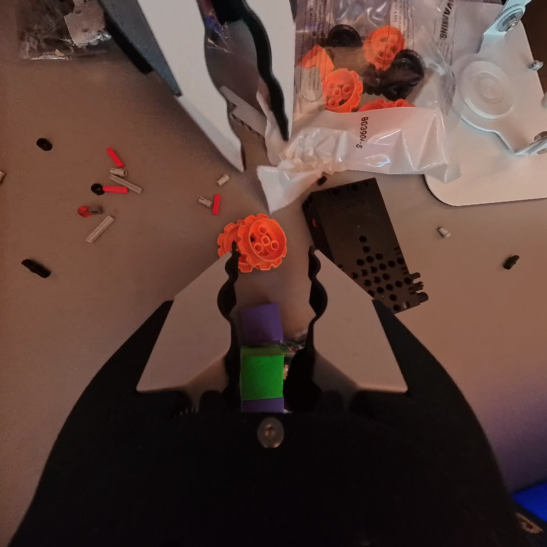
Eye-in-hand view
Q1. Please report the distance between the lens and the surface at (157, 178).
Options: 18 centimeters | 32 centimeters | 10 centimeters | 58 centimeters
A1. 18 centimeters

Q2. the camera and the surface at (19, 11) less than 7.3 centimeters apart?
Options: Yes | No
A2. No

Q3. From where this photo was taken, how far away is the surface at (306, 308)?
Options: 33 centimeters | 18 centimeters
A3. 18 centimeters

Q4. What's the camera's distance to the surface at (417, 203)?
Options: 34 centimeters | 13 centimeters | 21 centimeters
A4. 21 centimeters

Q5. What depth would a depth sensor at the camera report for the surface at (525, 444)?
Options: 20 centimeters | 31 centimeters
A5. 20 centimeters

